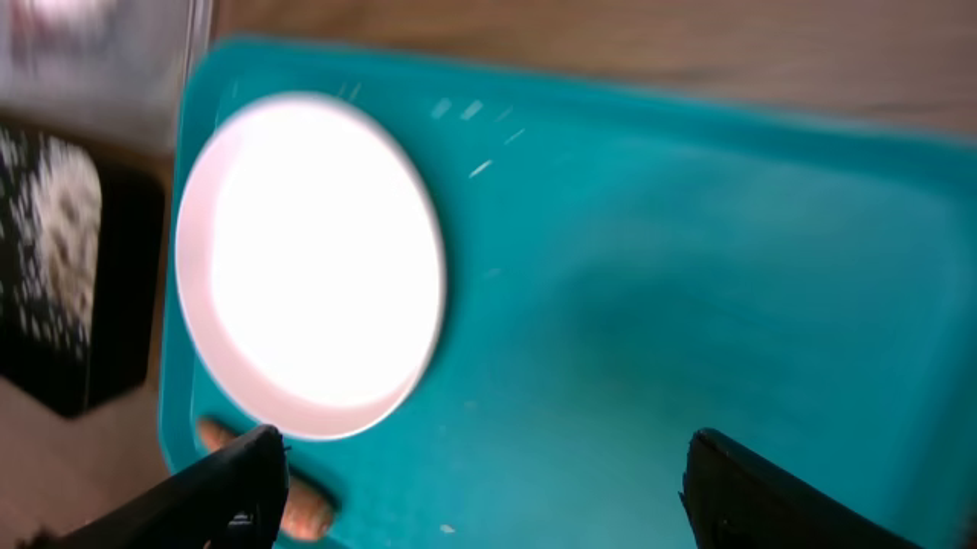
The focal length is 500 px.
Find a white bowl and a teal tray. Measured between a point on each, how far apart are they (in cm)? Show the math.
White bowl: pixel (310, 252), depth ≈ 28.1 cm
Teal tray: pixel (713, 253), depth ≈ 20.8 cm
Offset in the image plane ≈ 19.5 cm
Depth offset = 28.1 - 20.8 = 7.3 cm
Distance = √(offset in the image plane² + depth offset²) = √(19.5² + 7.3²) = 20.8 cm
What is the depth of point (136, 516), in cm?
6.1
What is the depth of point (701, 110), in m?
0.20
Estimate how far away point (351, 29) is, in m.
0.27
